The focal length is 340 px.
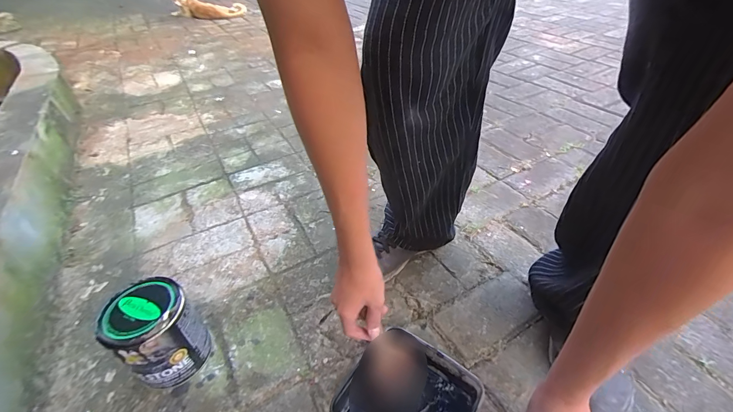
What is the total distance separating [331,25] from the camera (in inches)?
10.07

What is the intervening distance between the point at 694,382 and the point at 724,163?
534 mm

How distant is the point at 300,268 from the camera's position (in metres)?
0.68

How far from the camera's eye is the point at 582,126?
3.685ft

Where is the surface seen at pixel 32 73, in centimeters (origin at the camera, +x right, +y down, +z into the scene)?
(-129.9, -51.6, 131.1)

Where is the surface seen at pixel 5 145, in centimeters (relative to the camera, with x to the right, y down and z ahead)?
(-87.5, -14.8, 81.8)

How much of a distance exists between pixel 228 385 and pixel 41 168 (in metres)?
0.74

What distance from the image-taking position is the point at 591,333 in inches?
11.64

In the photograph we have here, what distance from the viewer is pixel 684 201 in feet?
0.67

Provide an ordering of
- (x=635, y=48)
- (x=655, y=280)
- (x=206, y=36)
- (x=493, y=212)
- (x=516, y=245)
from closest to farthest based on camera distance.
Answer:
(x=655, y=280) → (x=635, y=48) → (x=516, y=245) → (x=493, y=212) → (x=206, y=36)

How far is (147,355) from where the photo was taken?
44.2 cm

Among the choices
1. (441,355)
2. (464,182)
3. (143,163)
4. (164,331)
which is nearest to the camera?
(164,331)

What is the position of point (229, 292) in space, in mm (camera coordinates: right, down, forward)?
(-261, 164, 640)

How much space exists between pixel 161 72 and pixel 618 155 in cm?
193.9

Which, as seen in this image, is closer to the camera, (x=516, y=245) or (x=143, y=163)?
(x=516, y=245)

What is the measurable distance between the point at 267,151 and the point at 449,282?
688mm

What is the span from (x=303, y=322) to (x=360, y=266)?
0.815 feet

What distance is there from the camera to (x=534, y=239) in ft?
2.44

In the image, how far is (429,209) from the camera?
1.829 ft

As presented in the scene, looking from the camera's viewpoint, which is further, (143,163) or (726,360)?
(143,163)

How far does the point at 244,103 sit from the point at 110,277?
0.89 meters

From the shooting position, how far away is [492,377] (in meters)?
0.52

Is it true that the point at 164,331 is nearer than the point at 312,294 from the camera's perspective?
Yes
